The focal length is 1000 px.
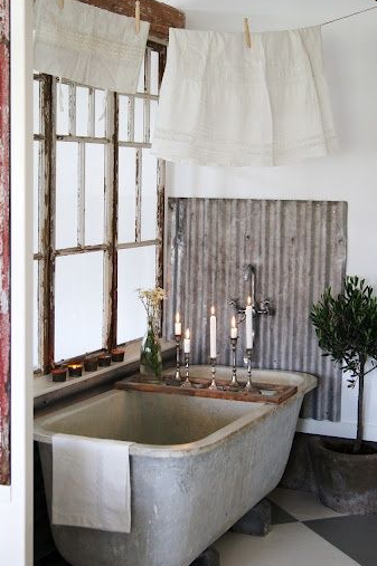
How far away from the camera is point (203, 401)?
4.83 metres

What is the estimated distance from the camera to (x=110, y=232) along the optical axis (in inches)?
192

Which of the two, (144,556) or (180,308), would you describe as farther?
(180,308)

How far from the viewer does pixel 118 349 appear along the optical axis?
5035 mm

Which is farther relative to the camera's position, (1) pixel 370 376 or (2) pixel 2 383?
(1) pixel 370 376

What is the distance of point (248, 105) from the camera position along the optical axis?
15.2 ft

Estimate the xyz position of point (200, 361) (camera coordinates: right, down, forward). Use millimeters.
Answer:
(67, 428, 5468)

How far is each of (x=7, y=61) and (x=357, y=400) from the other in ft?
9.54

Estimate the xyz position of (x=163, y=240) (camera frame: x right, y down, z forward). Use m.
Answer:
(-0.14, -0.24, 5.50)

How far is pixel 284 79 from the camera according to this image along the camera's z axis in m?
4.69

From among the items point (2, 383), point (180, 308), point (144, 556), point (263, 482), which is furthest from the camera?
point (180, 308)

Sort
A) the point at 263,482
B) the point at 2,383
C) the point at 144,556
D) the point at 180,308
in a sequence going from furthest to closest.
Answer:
the point at 180,308, the point at 263,482, the point at 144,556, the point at 2,383

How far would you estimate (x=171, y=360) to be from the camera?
5423 mm

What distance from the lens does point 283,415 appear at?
4.71 metres

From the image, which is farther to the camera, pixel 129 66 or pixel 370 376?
pixel 370 376

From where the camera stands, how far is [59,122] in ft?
14.8

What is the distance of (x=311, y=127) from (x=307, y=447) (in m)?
1.72

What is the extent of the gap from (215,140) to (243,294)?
109 centimetres

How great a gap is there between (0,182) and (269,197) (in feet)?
8.14

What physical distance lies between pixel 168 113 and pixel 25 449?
190 cm

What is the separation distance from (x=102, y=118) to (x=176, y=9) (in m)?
0.97

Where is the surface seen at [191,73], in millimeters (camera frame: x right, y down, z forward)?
(15, -956, 4503)

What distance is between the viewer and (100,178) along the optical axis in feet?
15.8
